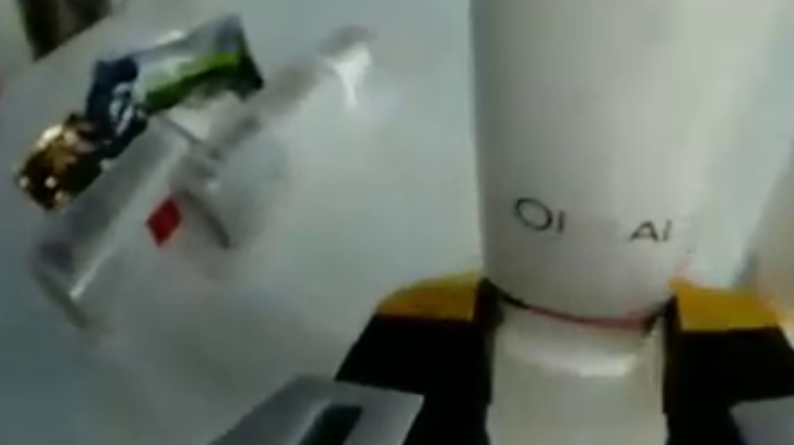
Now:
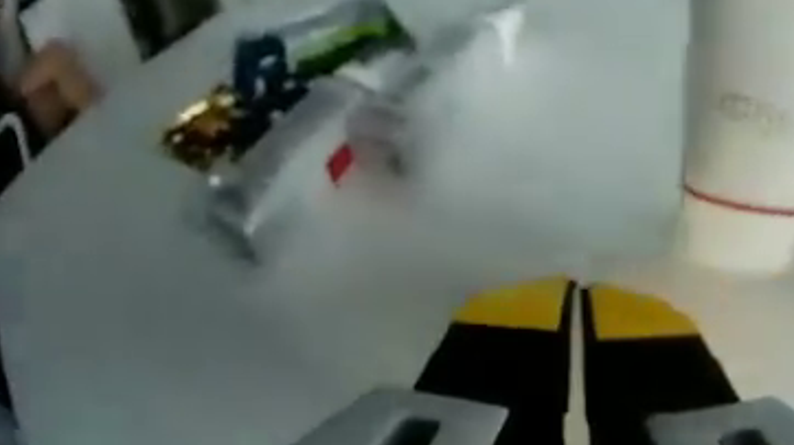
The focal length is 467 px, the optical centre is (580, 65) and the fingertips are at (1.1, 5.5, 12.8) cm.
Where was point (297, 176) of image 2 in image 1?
[122, 234]
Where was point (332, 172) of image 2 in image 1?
[156, 232]
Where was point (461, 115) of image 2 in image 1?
[293, 176]
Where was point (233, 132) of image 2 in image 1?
[77, 170]
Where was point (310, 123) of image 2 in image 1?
[135, 175]
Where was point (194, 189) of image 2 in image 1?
[38, 232]
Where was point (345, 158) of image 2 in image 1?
[171, 218]
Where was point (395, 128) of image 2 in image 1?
[215, 190]
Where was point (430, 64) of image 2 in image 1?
[261, 115]
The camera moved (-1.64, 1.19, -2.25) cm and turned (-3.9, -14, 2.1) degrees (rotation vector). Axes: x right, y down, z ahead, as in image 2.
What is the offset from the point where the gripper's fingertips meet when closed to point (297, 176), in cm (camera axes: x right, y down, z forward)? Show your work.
In image 1: (122, 234)
Lens distortion: too large to triangulate
Depth by eye ≈ 14.1 cm
Right of the camera ≈ -10.1 cm
Down from the camera ≈ 4.0 cm
Offset = (right, down, depth) - fingertips = (-10.1, 4.0, 14.1) - (1.1, 5.5, 12.8) = (-11.2, -1.5, 1.3) cm
Between the fingers? no
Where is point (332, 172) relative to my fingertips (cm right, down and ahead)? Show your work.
In image 1: (156, 232)
Lens distortion: too large to triangulate
Depth by eye ≈ 15.7 cm
Right of the camera ≈ -9.5 cm
Down from the camera ≈ 4.1 cm
Offset = (right, down, depth) - fingertips = (-9.5, 4.1, 15.7) - (1.1, 5.5, 12.8) = (-10.6, -1.4, 2.9) cm
Between the fingers? no
